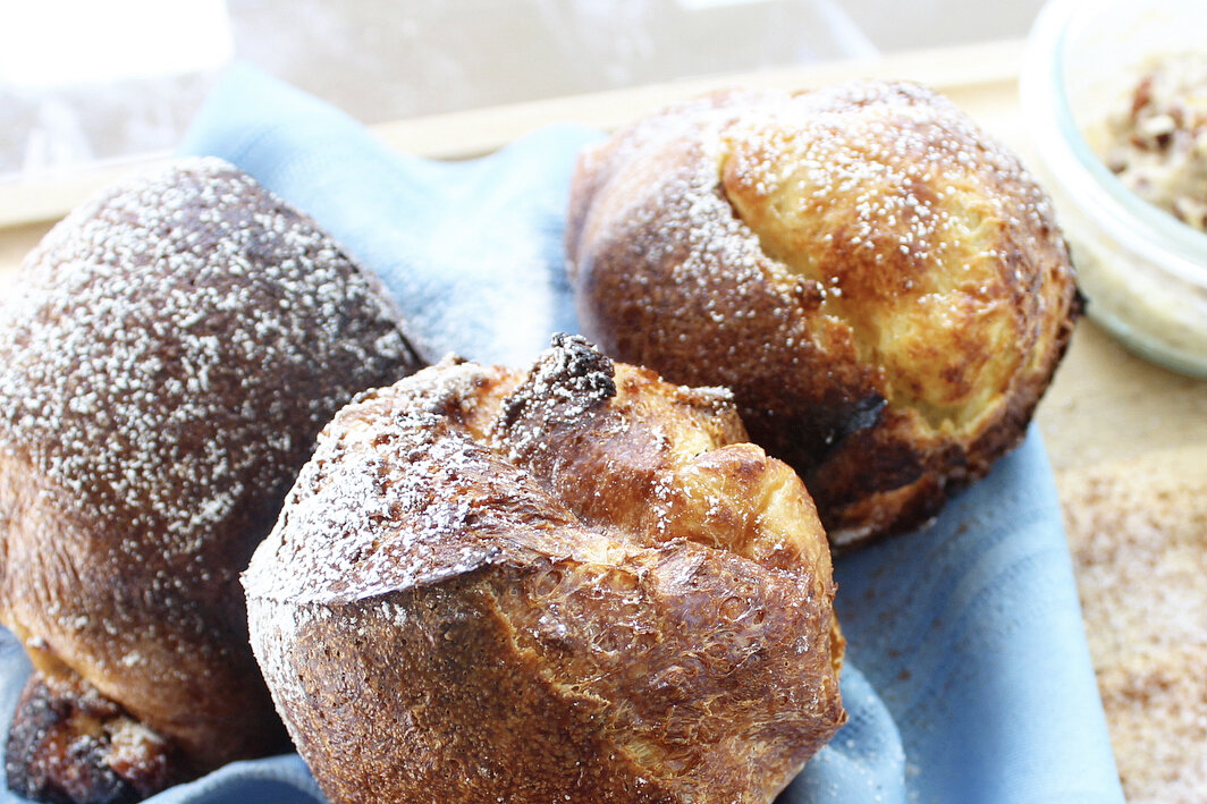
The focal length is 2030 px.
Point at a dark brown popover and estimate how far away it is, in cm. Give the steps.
Position in the image: (833, 284)
Opposite edges: (583, 157), (1044, 389)
Apparent size = √((1044 − 583)² + (389 − 157)²) = 516 px
Real size ≈ 10.3 cm
Depth = focal length × real size ÷ apparent size = 2030 × 10.3 ÷ 516 = 40.5 cm
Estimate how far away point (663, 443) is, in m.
0.36
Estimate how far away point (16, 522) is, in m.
0.41
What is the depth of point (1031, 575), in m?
0.45
